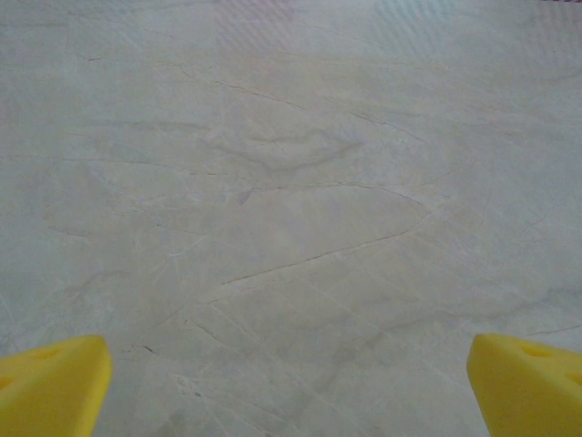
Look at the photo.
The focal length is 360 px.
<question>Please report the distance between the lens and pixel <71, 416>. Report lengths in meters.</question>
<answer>about 0.079 meters</answer>
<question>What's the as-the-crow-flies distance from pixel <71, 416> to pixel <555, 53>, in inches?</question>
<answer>about 16.3 inches</answer>
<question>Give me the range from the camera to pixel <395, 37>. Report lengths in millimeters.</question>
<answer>about 313 millimeters</answer>
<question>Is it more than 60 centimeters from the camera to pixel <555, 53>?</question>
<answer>no</answer>
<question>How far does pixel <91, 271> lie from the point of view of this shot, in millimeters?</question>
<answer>about 165 millimeters</answer>
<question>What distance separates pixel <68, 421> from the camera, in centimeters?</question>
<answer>about 7.7 centimeters</answer>
